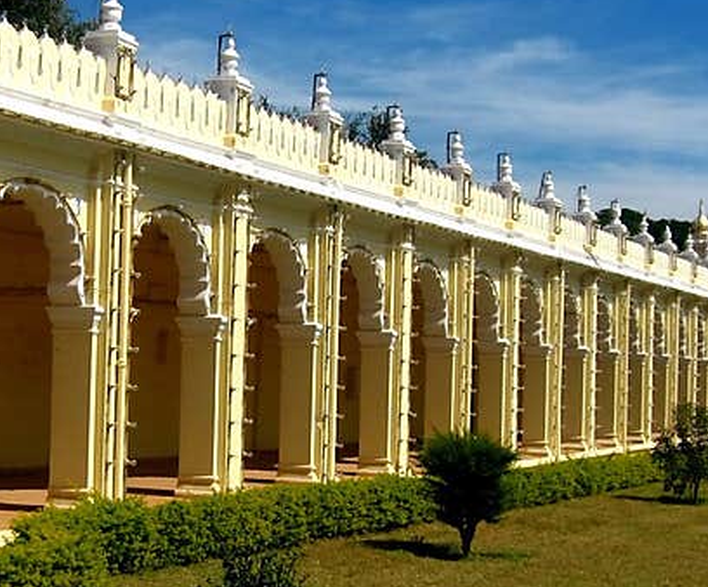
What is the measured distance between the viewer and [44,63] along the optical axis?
1270 cm

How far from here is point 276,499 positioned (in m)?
15.2

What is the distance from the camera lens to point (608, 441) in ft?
98.0

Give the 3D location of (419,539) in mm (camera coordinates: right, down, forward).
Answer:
(740, 2794, 16552)

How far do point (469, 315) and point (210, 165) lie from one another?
7.96 m

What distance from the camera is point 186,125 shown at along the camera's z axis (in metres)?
14.9

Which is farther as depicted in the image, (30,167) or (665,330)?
(665,330)

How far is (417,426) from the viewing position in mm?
28919

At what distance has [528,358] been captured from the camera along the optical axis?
2596 centimetres

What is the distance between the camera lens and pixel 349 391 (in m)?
27.8

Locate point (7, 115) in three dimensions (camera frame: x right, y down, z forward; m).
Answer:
(-2.86, -1.47, 11.95)

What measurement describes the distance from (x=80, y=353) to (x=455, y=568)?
4.20 m

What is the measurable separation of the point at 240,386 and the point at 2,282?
4.09 metres

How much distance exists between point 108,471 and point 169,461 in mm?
8128

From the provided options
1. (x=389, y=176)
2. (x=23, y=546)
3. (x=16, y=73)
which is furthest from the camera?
(x=389, y=176)

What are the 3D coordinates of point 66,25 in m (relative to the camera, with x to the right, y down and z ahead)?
(-5.93, -5.54, 30.07)

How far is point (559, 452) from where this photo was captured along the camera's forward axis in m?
26.4

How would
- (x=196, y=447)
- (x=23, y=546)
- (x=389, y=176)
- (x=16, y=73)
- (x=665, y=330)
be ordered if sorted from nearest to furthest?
(x=23, y=546) → (x=16, y=73) → (x=196, y=447) → (x=389, y=176) → (x=665, y=330)

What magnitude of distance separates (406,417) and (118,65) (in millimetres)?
8182

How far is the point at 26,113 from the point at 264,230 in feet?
16.6

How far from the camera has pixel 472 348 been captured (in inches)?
928

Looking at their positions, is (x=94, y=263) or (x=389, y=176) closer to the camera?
(x=94, y=263)

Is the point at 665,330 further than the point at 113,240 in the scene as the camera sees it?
Yes
